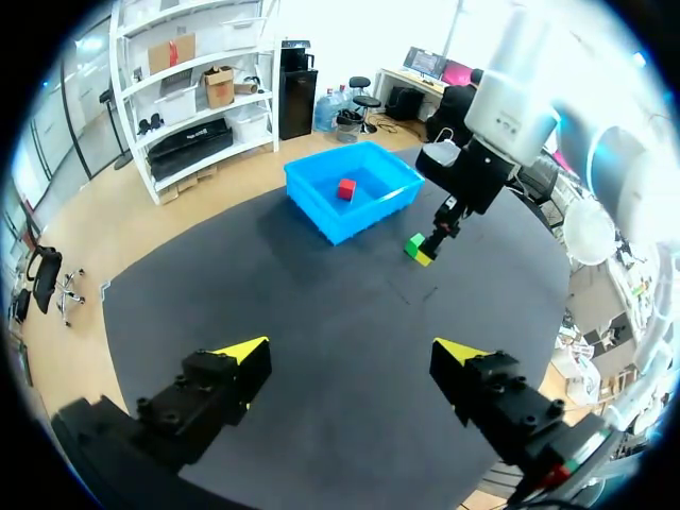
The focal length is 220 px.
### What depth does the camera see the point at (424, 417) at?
24.3 cm

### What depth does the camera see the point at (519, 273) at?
42.2 cm

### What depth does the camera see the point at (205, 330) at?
25.6 cm

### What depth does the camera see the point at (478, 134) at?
17.6 cm

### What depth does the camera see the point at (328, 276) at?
34.1 cm

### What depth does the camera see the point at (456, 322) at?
33.2 cm

